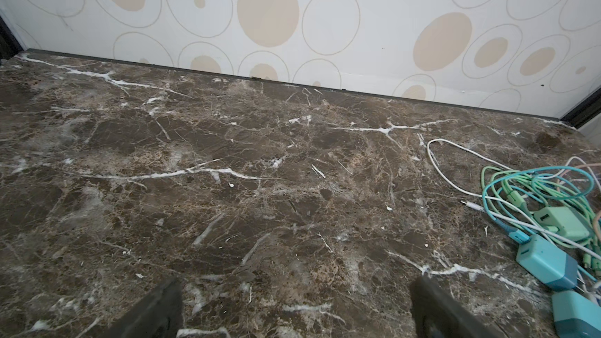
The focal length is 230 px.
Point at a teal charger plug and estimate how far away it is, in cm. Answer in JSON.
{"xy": [544, 260], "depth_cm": 26.8}
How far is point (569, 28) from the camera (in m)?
0.437
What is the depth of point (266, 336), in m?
0.203
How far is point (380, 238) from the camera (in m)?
0.279
